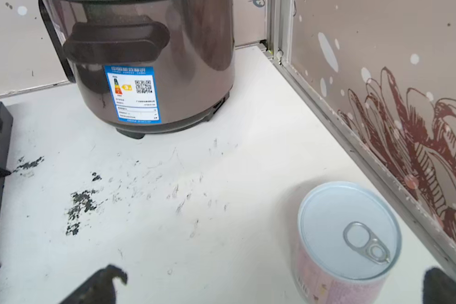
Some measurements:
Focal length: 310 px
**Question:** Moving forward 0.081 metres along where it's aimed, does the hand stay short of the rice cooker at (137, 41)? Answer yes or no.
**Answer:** yes

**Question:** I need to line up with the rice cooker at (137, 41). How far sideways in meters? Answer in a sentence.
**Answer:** Taken left-right from the claw, the rice cooker at (137, 41) is located 0.115 metres left.

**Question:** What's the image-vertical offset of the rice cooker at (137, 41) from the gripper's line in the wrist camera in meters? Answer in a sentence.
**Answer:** The gripper's vertical error to the rice cooker at (137, 41), expressed in its own frame, is 0.018 metres up.

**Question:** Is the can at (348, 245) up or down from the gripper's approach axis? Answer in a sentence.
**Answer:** To aim directly at the can at (348, 245), the end effector must shift, in its own frame, down.

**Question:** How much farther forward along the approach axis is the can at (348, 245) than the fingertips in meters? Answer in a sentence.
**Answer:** The forward distance from the fingertips along the gripper's axis to the can at (348, 245) is 0.092 metres.

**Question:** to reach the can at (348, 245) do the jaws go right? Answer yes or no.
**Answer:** yes

